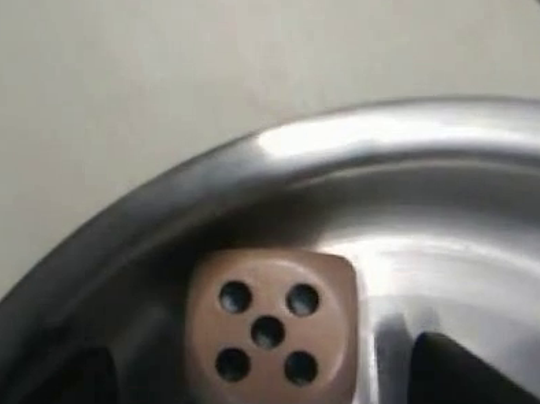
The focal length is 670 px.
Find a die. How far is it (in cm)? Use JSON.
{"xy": [272, 314], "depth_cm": 11.6}
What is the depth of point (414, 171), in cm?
11.0
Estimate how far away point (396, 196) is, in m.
0.128
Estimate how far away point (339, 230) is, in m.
0.139
